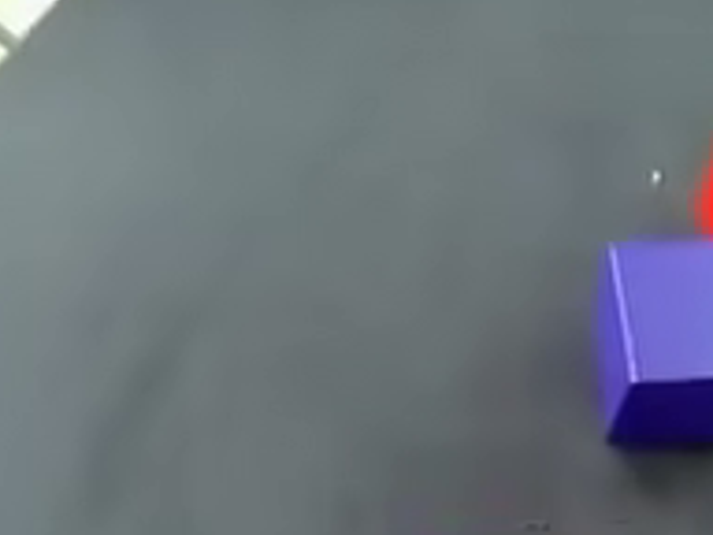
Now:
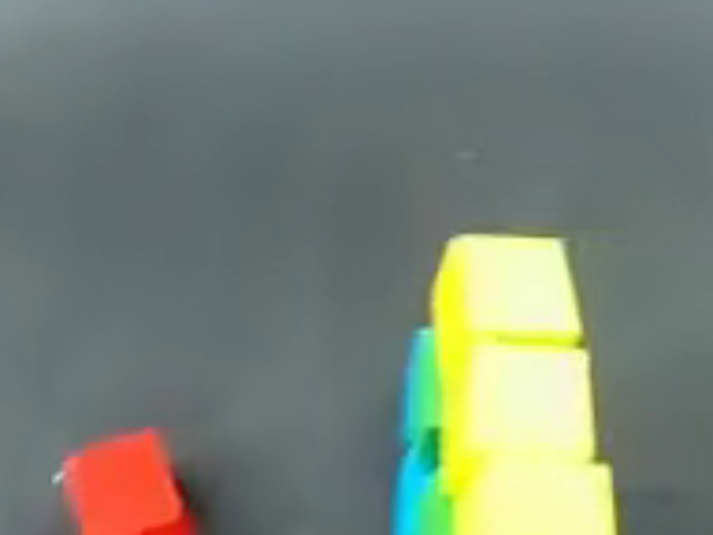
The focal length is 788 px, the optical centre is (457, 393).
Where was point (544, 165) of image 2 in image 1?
out of view
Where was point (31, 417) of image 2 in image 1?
[596, 117]
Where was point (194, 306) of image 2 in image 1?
out of view
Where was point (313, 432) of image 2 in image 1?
out of view
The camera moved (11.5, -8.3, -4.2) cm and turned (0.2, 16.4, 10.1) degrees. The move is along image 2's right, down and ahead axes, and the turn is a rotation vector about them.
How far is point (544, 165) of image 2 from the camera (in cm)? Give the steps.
Match in image 1: out of view, so can't triangulate
Depth ≈ 34.0 cm
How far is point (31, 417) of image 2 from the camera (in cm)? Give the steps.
Match in image 1: (596, 117)
Lens distortion: too large to triangulate
Depth ≈ 24.7 cm
